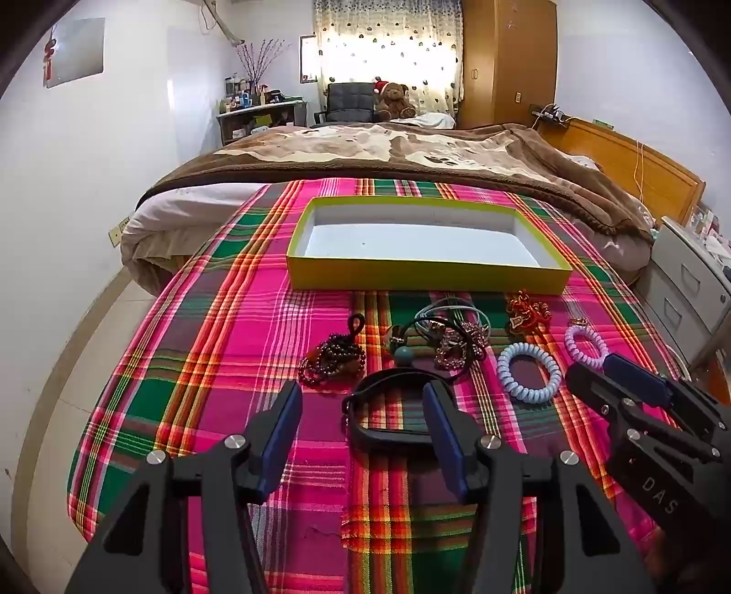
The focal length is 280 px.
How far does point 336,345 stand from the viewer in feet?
0.581

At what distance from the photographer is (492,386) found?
175mm

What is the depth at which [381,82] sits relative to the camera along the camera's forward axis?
1916mm

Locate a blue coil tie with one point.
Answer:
(530, 373)

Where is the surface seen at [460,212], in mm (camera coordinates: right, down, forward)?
(131, -135, 338)

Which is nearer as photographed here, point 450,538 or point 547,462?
point 547,462

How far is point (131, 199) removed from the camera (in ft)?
3.518

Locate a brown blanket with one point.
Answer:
(389, 151)

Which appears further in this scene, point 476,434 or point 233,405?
point 233,405

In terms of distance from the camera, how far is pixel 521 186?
56.7 centimetres

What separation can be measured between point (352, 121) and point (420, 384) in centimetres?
249.6

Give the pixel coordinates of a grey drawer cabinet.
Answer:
(690, 283)

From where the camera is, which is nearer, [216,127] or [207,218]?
[207,218]

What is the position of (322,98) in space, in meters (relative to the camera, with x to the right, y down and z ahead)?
(-0.364, -2.023, 2.053)

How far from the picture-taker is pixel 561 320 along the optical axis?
0.220 metres

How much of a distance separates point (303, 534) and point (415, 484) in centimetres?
6.5

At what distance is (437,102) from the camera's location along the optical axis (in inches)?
79.32

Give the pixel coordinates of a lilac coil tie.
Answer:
(585, 347)

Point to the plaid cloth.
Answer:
(229, 366)

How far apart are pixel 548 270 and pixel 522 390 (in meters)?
0.131

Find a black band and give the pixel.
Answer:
[389, 407]

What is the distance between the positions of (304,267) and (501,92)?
86.80 inches

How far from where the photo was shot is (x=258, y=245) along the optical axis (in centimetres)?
30.5
